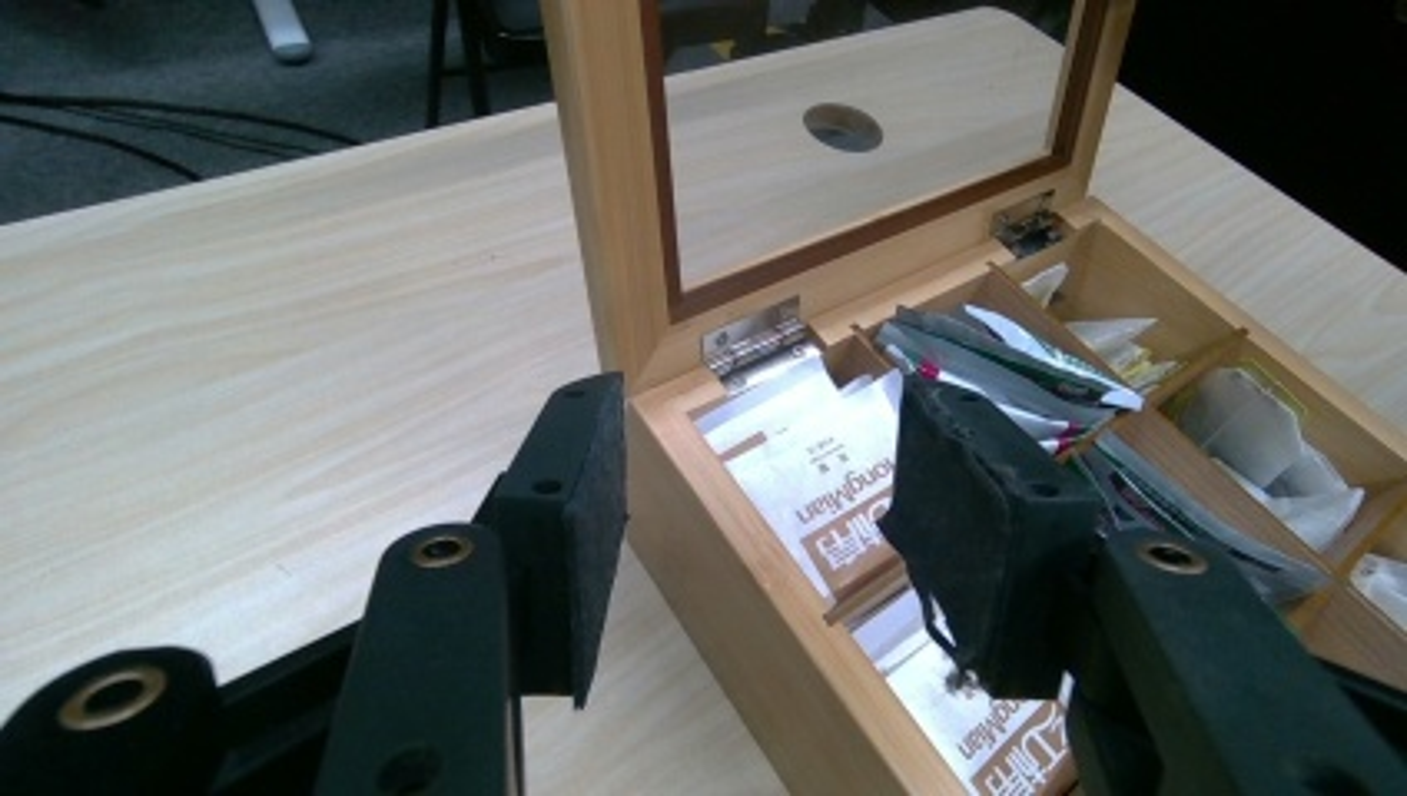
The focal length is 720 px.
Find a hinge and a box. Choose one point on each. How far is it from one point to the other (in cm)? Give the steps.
Hinge: at (758, 343), depth ≈ 22.4 cm
Box: at (798, 203), depth ≈ 22.6 cm
Difference across the image ≈ 4.6 cm
Depth difference = 22.6 - 22.4 = 0.2 cm
Distance = √(difference across the image² + depth difference²) = √(4.6² + 0.2²) = 4.6 cm
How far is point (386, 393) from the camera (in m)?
0.28
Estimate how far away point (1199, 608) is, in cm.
6.1
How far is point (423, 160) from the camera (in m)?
0.36
